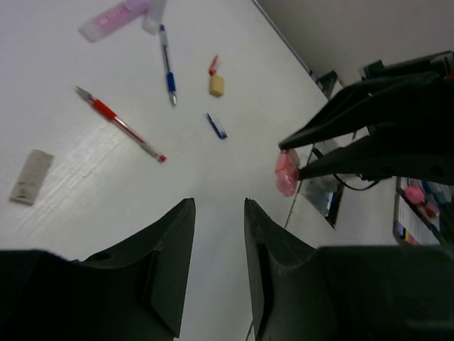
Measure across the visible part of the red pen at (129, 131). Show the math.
Real size ≈ 13.9 cm
Endpoints: (76, 87), (164, 160)
Size in the image = √((164 − 76)² + (160 − 87)²) = 114 px
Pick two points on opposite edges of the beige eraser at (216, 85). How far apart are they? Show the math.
Real size ≈ 3.9 cm
Endpoints: (216, 74), (216, 96)
Size in the image = 96 − 74 = 22 px
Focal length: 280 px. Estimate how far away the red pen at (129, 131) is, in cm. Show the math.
Depth = focal length × real size ÷ size in the image = 280 × 13.9 ÷ 114 = 34.1 cm
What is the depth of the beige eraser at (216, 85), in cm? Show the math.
Depth = focal length × real size ÷ size in the image = 280 × 3.9 ÷ 22 = 49.6 cm
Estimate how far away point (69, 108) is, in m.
0.326
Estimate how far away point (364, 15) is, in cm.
64.1
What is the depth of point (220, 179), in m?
0.440
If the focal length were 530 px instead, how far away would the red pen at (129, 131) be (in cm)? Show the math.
Depth = focal length × real size ÷ size in the image = 530 × 13.9 ÷ 114 = 64.6 cm
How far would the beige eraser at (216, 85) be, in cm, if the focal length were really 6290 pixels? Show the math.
Depth = focal length × real size ÷ size in the image = 6290 × 3.9 ÷ 22 = 1115.0 cm
